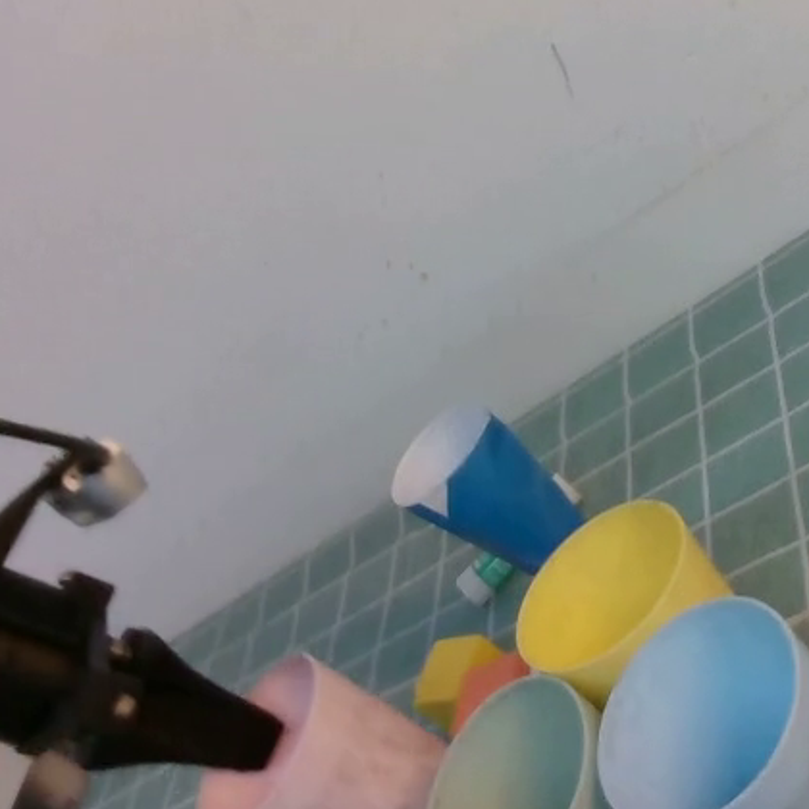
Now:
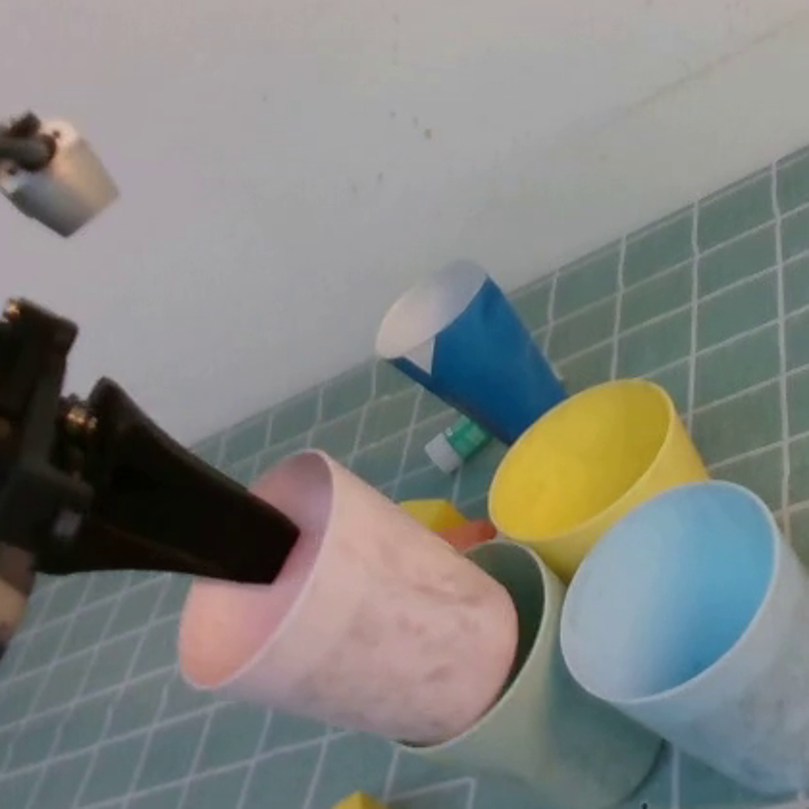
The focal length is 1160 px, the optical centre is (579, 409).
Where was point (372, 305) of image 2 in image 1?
[391, 444]
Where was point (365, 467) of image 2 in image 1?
[399, 607]
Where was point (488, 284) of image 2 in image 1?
[492, 422]
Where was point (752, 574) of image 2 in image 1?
[781, 685]
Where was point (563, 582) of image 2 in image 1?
[598, 712]
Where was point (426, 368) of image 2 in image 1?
[442, 511]
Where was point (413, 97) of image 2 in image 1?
[406, 245]
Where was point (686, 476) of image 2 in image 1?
[703, 593]
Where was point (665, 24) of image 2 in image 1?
[636, 149]
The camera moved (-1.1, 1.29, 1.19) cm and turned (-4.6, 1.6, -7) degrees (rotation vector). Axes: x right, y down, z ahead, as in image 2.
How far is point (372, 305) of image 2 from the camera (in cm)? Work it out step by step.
Match in image 1: (391, 444)
Lens distortion: small
Corrected for the turn = (391, 444) rotated by (4.6, -1.6, 7) degrees = (360, 326)
Parallax in y = 326 - 305 = 21 px
Pixels from centre = 326 - 409 = -83 px
Depth = (focal length · move down - pixels from centre · move ahead) / parallax = (1160 · 1.29 - (-83) · 1.19) / 21 = (1496.4 - (-98.77)) / 21 = 1595.17 / 21 = 76.0 cm
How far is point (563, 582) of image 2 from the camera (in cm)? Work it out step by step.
Match in image 1: (598, 712)
Lens distortion: small
Corrected for the turn = (598, 712) rotated by (4.6, -1.6, 7) degrees = (535, 613)
Parallax in y = 613 - 582 = 31 px
Pixels from centre = 613 - 409 = 204 px
Depth = (focal length · move down - pixels from centre · move ahead) / parallax = (1160 · 1.29 - 204 · 1.19) / 31 = (1496.4 - 242.76) / 31 = 1253.64 / 31 = 40.4 cm
